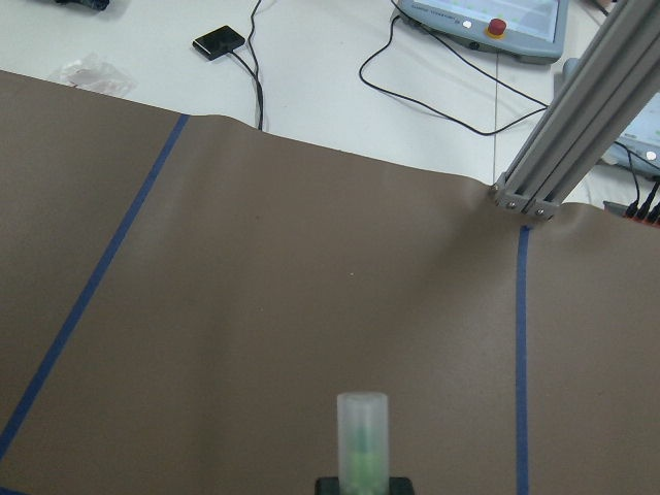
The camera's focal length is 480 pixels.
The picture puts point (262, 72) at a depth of 0.77 meters.
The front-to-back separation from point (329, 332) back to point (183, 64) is 0.32 meters.
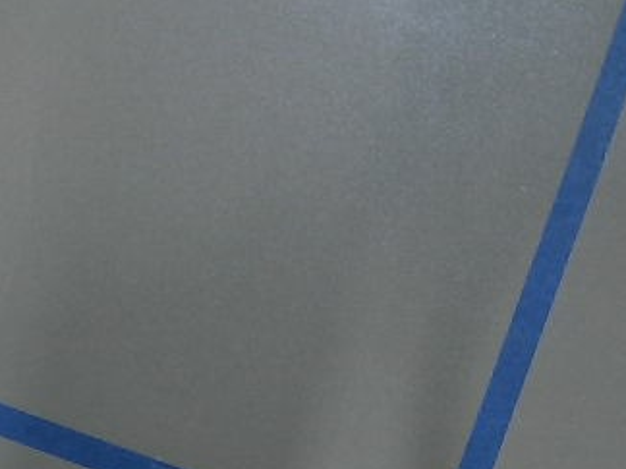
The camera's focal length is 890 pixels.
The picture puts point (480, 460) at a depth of 0.27 meters.
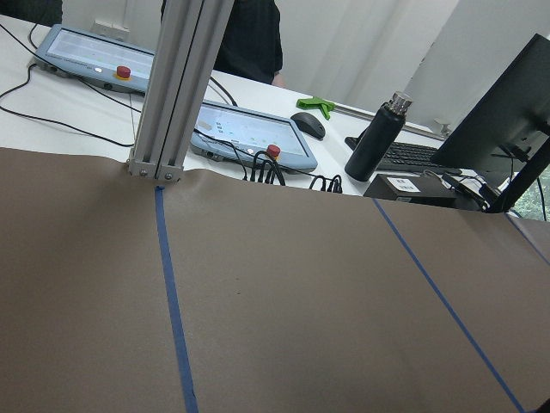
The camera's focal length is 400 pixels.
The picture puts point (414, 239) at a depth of 0.69 meters.
